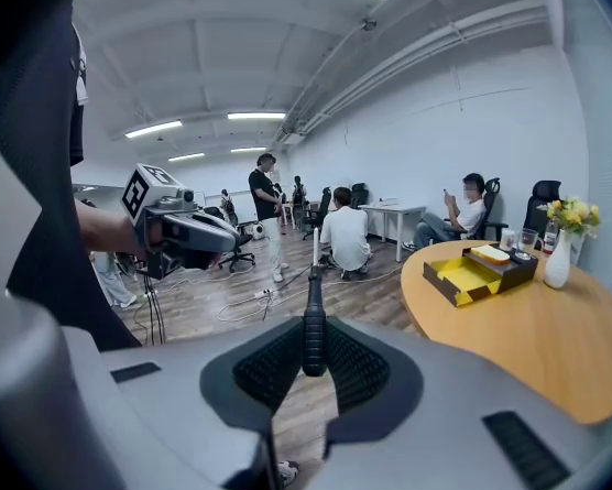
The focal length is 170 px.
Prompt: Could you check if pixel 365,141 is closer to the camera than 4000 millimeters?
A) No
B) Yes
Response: B

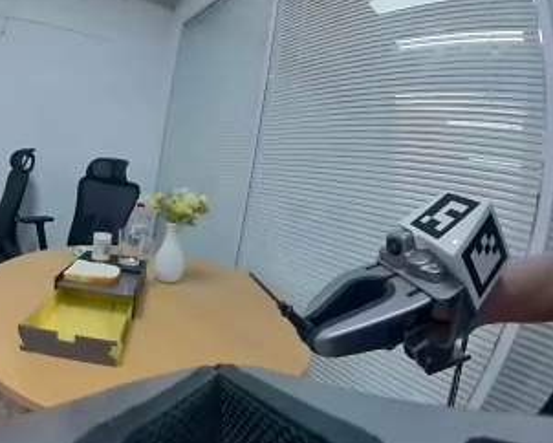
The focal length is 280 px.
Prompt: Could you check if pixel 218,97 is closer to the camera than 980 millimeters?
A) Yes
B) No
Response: B

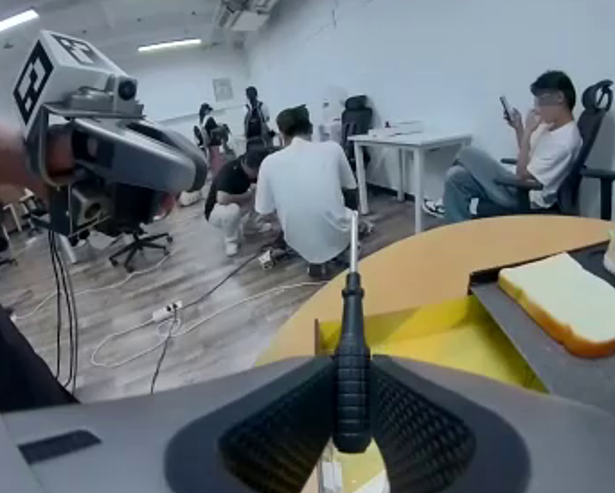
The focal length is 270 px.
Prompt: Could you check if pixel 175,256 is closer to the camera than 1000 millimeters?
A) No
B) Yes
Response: A

